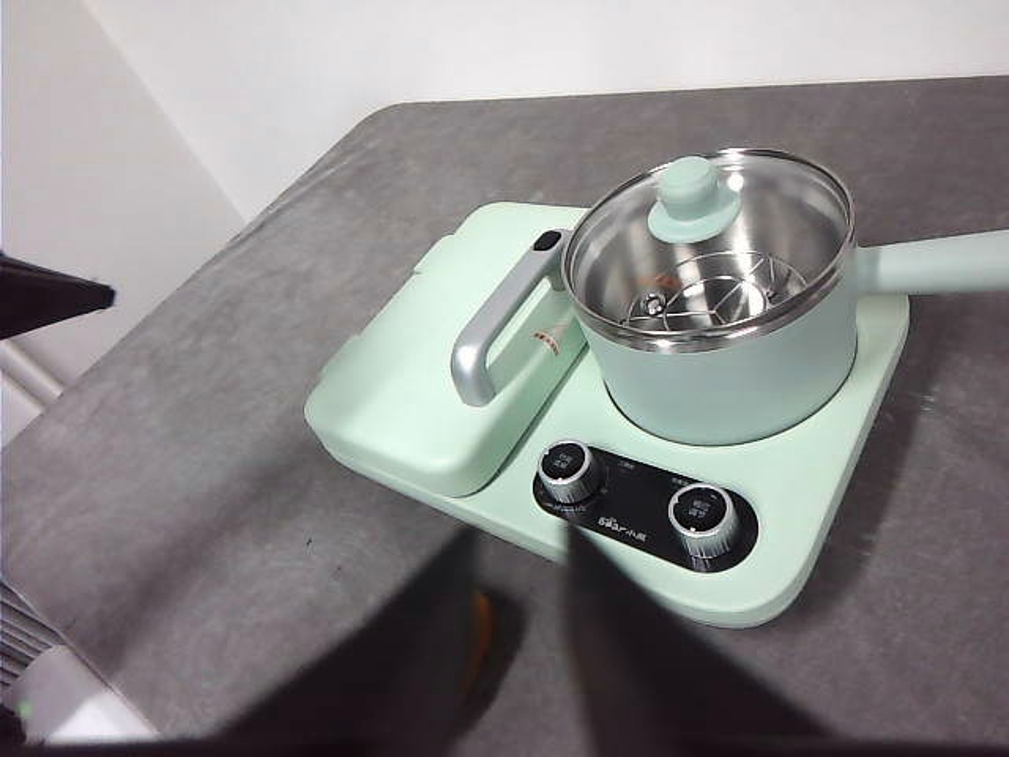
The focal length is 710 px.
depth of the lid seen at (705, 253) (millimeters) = 385
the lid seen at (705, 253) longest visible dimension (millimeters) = 150
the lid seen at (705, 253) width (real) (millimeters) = 99
